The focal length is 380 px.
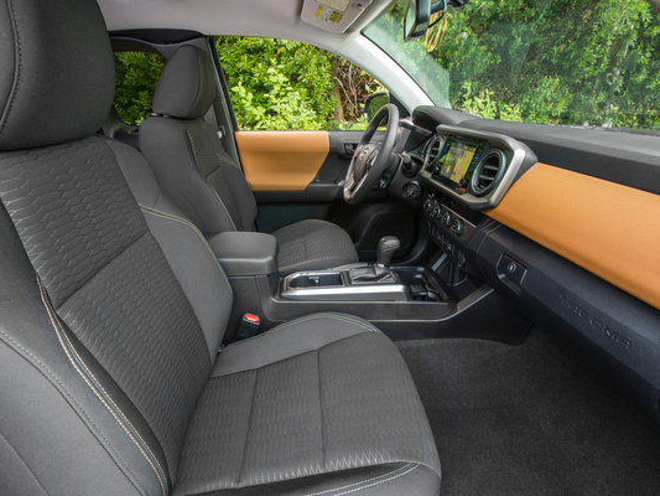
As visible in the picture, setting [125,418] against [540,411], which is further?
[540,411]

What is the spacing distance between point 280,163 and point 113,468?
2025 millimetres

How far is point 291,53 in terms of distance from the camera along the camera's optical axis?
3.07 metres

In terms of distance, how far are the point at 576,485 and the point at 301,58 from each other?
3.15 meters

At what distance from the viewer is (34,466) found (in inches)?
22.0

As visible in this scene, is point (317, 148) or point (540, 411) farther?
point (317, 148)

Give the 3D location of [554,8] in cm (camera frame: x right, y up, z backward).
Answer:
(92, 99, -159)

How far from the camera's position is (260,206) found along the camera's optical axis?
2.42 meters

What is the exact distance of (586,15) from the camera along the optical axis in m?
1.39

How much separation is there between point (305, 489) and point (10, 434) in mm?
458

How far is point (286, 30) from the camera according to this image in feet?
6.66

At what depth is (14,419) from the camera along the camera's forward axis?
1.74 feet

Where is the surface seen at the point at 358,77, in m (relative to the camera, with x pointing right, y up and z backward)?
(0.22, 1.29, -2.92)

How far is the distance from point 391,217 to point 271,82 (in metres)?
1.83

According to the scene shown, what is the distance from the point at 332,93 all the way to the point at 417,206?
2029mm

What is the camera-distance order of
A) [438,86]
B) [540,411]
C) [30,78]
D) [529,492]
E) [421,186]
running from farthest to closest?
[438,86], [421,186], [540,411], [529,492], [30,78]

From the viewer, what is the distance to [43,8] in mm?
552

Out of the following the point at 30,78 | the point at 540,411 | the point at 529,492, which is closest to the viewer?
the point at 30,78

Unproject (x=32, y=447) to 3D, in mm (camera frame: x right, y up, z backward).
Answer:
(-425, -284, -547)

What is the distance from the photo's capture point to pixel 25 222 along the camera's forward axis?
0.57m

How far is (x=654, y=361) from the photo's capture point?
68 centimetres

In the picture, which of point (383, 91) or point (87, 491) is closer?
point (87, 491)

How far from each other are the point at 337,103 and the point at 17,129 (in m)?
3.15
